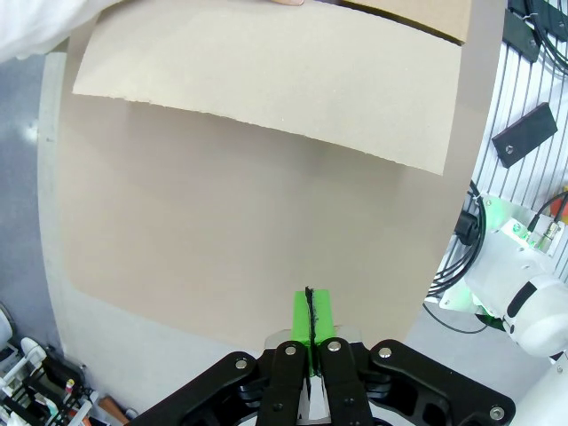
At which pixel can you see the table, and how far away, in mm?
(223, 240), 429 mm

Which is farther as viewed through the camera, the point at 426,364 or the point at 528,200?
the point at 528,200

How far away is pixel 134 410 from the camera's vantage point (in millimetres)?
1924

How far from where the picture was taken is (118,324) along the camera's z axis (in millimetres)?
1633

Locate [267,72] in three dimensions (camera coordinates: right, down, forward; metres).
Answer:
(-0.011, -0.109, 0.226)

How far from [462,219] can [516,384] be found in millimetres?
1127

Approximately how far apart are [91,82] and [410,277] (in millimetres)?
443

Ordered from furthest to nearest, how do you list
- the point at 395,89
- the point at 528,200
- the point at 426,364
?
the point at 528,200 → the point at 395,89 → the point at 426,364

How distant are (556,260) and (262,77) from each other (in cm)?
70.6

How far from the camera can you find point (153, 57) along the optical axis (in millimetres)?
232

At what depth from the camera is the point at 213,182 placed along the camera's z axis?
40.4cm

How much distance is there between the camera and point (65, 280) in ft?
5.327

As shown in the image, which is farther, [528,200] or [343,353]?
[528,200]

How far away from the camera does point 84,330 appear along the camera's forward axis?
1.720 meters

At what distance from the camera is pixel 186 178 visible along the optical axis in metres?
0.407

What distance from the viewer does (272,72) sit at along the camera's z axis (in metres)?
0.226

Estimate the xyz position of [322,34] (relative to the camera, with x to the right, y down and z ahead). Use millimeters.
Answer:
(32, -141, 220)

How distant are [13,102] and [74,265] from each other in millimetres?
1657
